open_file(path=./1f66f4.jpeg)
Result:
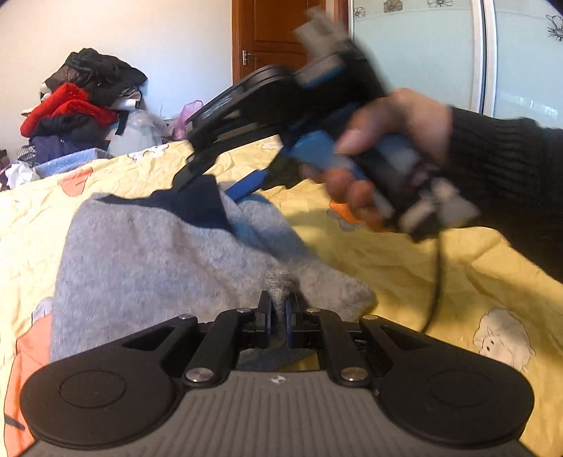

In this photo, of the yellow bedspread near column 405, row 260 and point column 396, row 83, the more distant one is point column 396, row 83.
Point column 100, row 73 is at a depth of 122 cm.
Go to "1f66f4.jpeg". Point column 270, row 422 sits 4 cm from the camera.
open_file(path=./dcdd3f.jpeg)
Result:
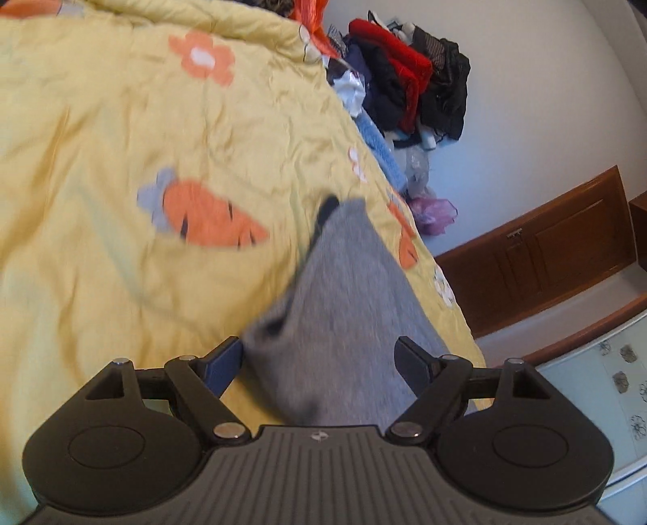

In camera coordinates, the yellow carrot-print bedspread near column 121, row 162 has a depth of 14 cm.
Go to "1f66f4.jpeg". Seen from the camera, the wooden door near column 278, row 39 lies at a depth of 187 cm.
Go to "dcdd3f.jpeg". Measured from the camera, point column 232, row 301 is 17 cm away.
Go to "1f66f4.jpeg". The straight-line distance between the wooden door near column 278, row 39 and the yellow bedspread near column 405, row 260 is 240 cm.
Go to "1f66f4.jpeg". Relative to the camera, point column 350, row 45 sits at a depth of 12 cm.
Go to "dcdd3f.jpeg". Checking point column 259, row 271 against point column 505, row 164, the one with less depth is point column 259, row 271.
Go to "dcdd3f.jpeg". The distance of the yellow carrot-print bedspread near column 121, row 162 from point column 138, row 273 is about 7 cm.
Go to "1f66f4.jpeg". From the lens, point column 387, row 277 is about 21 cm away.
